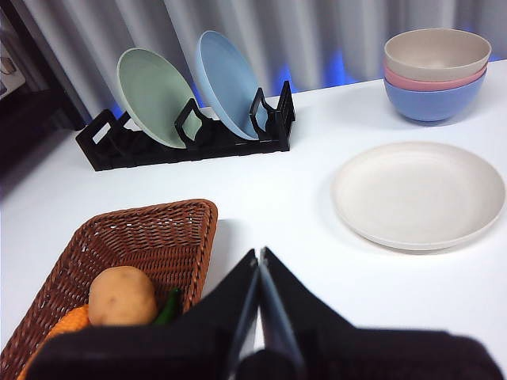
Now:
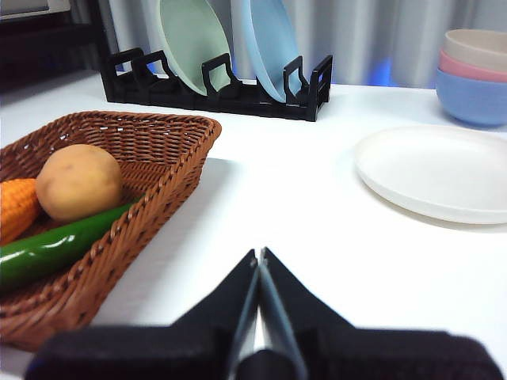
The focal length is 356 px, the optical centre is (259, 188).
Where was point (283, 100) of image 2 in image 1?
[256, 139]
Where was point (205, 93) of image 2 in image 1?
[184, 146]
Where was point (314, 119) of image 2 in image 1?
[288, 149]
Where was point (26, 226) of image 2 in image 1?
hidden
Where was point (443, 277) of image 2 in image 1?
[421, 307]
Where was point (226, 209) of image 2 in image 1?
hidden
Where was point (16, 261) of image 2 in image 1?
out of view
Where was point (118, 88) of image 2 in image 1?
[101, 156]
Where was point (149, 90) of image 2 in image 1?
[131, 153]
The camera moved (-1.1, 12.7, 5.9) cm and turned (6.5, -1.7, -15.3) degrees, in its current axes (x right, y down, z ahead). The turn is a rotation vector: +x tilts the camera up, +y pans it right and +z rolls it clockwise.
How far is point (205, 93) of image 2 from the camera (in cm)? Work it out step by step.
Match in image 1: (184, 146)
Lens distortion: small
Corrected for the turn = (184, 146) rotated by (-6.5, 1.7, 15.3) degrees = (204, 170)
Disparity in y = 170 - 93 = 77 px
Pixels from centre = 170 - 188 = -18 px
Depth = (focal length · move down - pixels from centre · move ahead) / disparity = (356 · 12.7 - (-18) · 5.9) / 77 = (4521.2 - (-106.2)) / 77 = 4627.4 / 77 = 60.1 cm
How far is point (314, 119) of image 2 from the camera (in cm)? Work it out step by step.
Match in image 1: (288, 149)
Lens distortion: small
Corrected for the turn = (288, 149) rotated by (-6.5, 1.7, 15.3) degrees = (302, 199)
Disparity in y = 199 - 119 = 80 px
Pixels from centre = 199 - 188 = 11 px
Depth = (focal length · move down - pixels from centre · move ahead) / disparity = (356 · 12.7 - 11 · 5.9) / 80 = (4521.2 - 64.9) / 80 = 4456.3 / 80 = 55.7 cm
